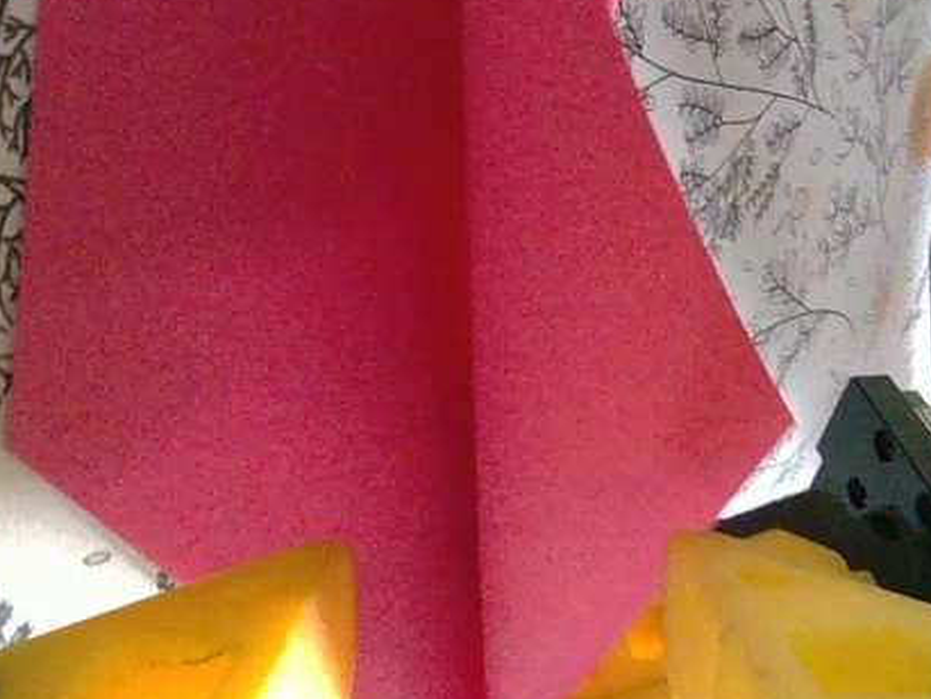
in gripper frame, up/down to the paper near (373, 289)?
up 1.6 centimeters
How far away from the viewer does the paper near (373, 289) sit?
11.9 centimeters
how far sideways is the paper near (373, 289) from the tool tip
left 1.8 centimeters
